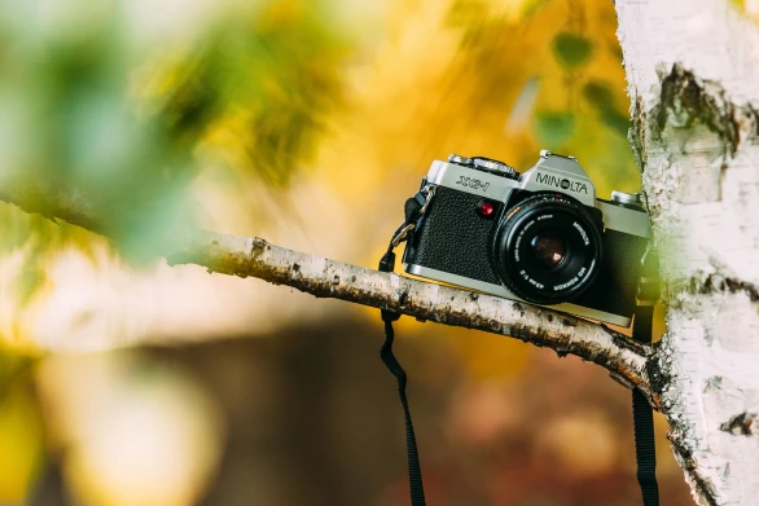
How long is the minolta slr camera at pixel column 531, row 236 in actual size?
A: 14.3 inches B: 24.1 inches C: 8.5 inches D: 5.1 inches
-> D: 5.1 inches
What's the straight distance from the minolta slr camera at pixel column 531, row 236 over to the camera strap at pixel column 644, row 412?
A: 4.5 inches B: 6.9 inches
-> A: 4.5 inches
